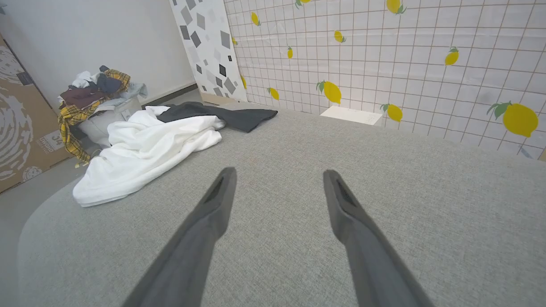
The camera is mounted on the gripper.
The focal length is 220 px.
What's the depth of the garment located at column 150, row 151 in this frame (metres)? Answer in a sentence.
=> The garment located at column 150, row 151 has a depth from the camera of 0.352 metres.
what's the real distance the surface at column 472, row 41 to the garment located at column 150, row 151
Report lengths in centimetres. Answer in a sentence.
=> The vector from the surface at column 472, row 41 to the garment located at column 150, row 151 has a length of 82.0 centimetres.
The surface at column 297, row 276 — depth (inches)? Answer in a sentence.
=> The surface at column 297, row 276 lies at roughly 7.0 inches from the camera.
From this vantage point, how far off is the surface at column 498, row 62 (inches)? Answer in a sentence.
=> From the lens, the surface at column 498, row 62 is about 21.9 inches away.
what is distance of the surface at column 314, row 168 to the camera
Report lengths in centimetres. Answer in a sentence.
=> The surface at column 314, row 168 appears at a camera distance of 28.7 centimetres.
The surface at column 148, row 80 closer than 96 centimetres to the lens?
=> No
